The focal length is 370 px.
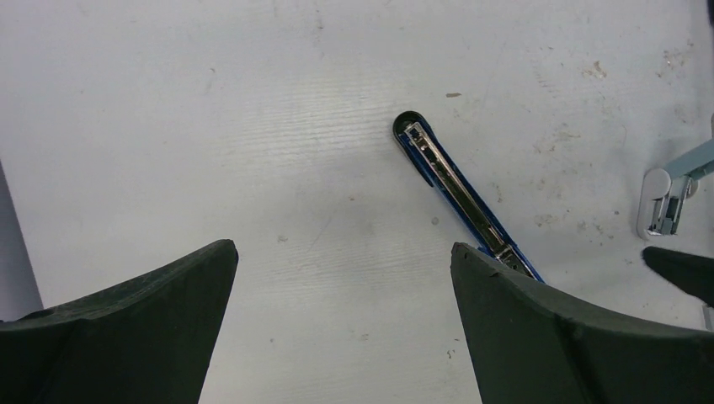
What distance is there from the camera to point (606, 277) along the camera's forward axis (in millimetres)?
338

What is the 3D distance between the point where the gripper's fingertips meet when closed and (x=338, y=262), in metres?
0.18

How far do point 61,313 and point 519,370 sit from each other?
0.10 meters

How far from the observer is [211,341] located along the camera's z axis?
125 mm

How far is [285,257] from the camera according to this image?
33.0 centimetres

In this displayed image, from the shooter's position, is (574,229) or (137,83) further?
(574,229)

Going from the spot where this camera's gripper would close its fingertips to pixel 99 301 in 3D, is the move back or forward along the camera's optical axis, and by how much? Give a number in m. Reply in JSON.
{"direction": "back", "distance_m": 0.067}

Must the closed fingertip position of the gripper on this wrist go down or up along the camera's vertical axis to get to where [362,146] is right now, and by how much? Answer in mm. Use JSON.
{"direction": "up", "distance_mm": 68}

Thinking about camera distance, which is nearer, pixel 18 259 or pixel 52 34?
pixel 52 34

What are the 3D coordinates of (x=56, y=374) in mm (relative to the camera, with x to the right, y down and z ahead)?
(-50, 29, 61)

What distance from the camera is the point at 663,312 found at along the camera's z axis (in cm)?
34.4

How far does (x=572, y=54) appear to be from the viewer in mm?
308

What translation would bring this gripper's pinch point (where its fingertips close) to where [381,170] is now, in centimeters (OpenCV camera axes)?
(2.9, -4.8, 17.0)

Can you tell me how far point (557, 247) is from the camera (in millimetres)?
333

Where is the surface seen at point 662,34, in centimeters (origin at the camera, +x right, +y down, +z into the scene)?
(26.1, -14.7, 30.6)

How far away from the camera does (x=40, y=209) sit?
0.32 m

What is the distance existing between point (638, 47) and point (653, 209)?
0.463 ft

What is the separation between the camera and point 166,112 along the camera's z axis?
12.13 inches

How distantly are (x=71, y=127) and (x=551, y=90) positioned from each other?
0.41m

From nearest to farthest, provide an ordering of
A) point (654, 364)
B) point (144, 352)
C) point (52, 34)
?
1. point (654, 364)
2. point (144, 352)
3. point (52, 34)

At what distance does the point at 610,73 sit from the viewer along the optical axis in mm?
311

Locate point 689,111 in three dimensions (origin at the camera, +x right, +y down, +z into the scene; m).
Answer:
(0.294, -0.083, 0.316)

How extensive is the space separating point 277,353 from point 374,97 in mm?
252

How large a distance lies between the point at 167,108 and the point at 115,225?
11.5 cm

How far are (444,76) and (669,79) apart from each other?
0.647 ft

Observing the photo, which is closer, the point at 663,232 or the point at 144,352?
the point at 144,352

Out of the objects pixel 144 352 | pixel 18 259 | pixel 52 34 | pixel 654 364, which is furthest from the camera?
pixel 18 259
